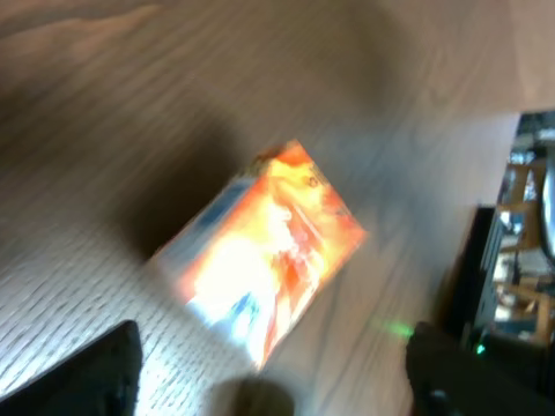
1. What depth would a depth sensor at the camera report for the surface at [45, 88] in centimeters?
12.1 centimetres
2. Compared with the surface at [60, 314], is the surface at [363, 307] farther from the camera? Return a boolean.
True
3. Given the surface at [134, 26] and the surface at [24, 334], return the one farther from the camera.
The surface at [134, 26]
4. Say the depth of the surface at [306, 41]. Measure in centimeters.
22.4 centimetres
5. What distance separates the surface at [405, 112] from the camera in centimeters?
32.9 centimetres
